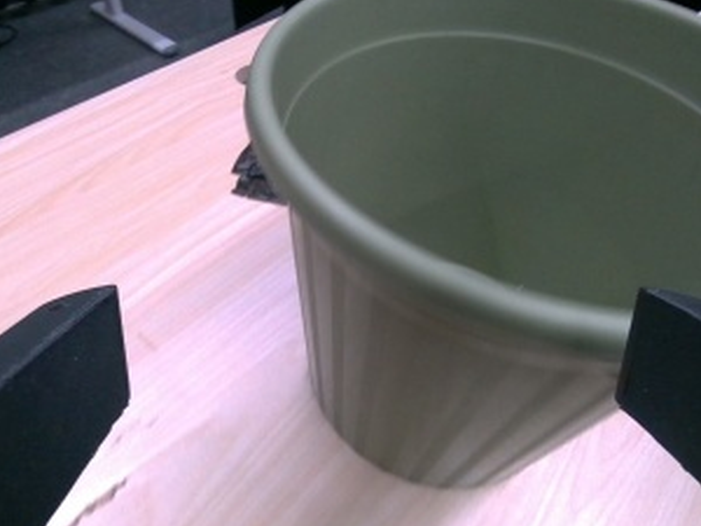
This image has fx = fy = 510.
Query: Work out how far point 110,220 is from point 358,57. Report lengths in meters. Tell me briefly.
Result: Estimated: 0.249 m.
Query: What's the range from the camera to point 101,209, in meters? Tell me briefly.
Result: It's 0.398 m away.
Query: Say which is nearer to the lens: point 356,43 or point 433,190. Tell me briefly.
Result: Point 356,43 is closer.
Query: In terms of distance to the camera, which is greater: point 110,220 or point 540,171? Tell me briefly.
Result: The more distant is point 110,220.
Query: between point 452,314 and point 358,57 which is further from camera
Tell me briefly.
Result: The farther one is point 358,57.
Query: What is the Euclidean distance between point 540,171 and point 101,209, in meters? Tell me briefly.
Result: Roughly 0.325 m in a straight line.
